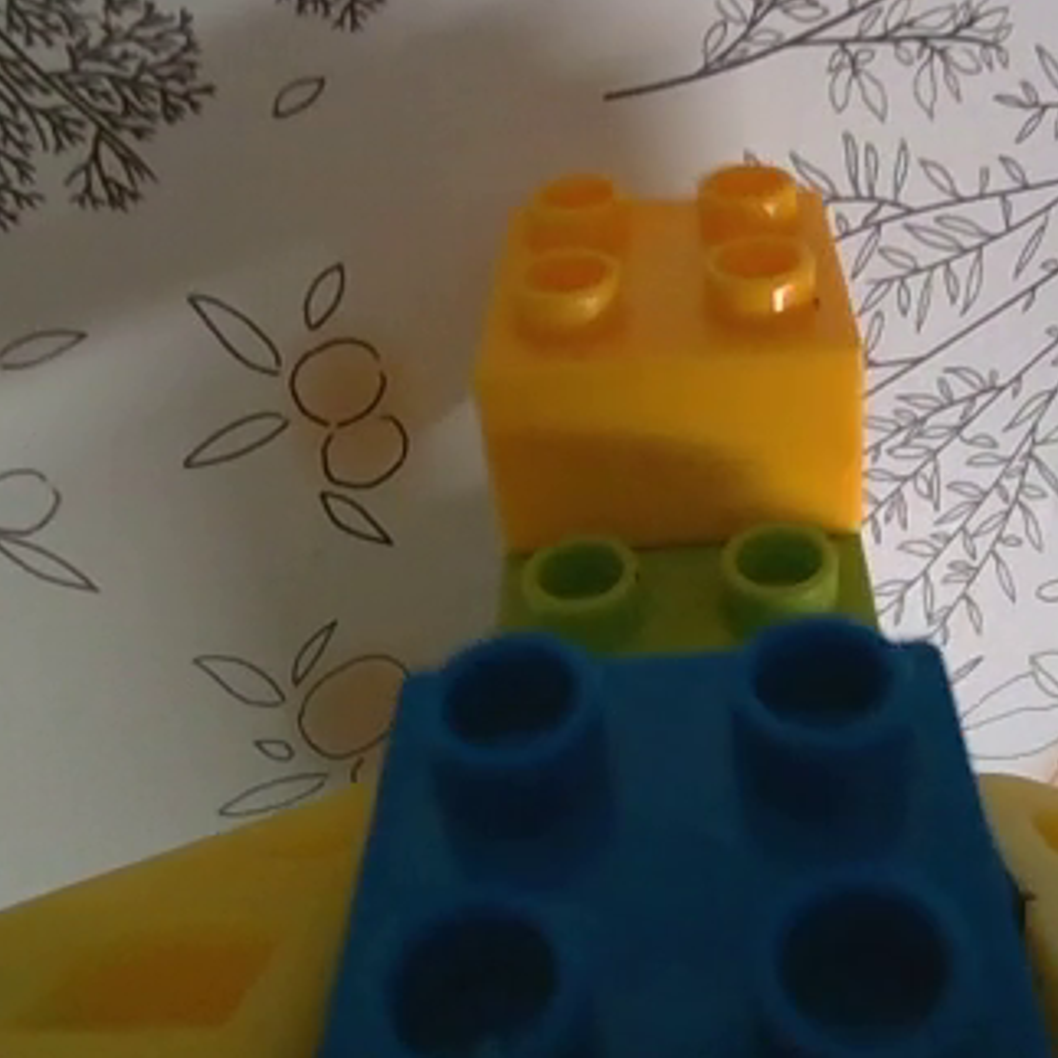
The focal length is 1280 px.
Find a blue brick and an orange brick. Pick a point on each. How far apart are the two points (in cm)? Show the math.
Blue brick: at (682, 902), depth ≈ 6.5 cm
Orange brick: at (669, 365), depth ≈ 9.5 cm
Difference across the image ≈ 2.8 cm
Depth difference = 9.5 - 6.5 = 3.0 cm
Distance = √(difference across the image² + depth difference²) = √(2.8² + 3.0²) = 4.1 cm
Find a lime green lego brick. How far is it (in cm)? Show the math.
Location: (633, 601)
Edges: (501, 602), (871, 582)
Size in pixels = √((871 - 501)² + (602 - 582)²) = 371 px
Physical size ≈ 2.8 cm
Distance = focal length × physical size / size in pixels = 1280 × 2.8 / 371 = 9.7 cm
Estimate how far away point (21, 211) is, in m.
0.11
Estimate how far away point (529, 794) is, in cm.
6.8
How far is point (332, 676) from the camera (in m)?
0.14
